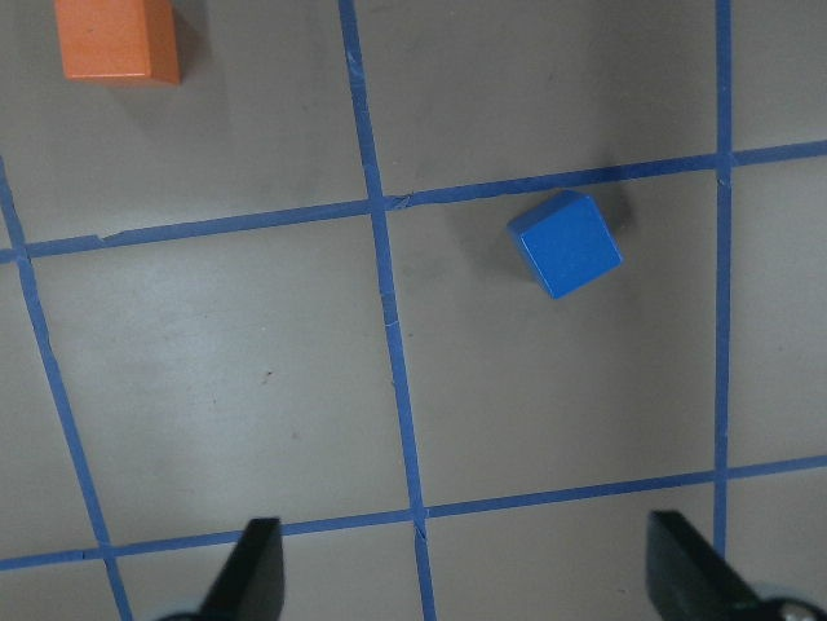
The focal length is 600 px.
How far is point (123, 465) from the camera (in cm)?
45.1
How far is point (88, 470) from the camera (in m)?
0.451
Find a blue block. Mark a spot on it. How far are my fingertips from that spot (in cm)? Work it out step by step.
Where the fingertips would meet: pixel (460, 527), depth ≈ 16.0 cm
Blue block: pixel (564, 239), depth ≈ 36.4 cm
Forward = object depth - fingertip depth = 36.4 - 16.0 = 20.4 cm
Right of the fingertips ≈ 7.8 cm
Down from the fingertips ≈ -10.0 cm
Straight-line distance = sqrt(forward^2 + right^2 + down^2) = sqrt(20.4^2 + 7.8^2 + (-10.0)^2) = 24.0 cm
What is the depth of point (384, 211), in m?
0.408
